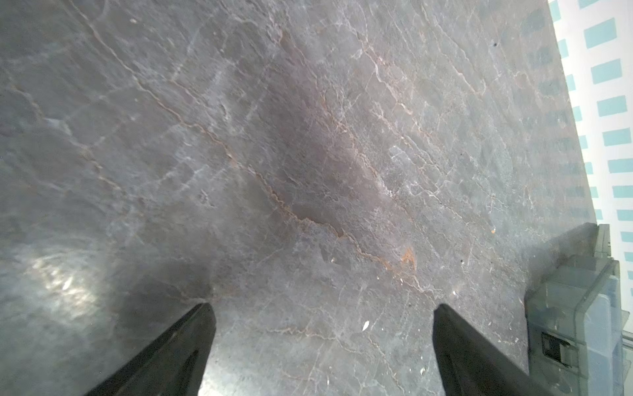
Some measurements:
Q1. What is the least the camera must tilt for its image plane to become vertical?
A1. Approx. 62°.

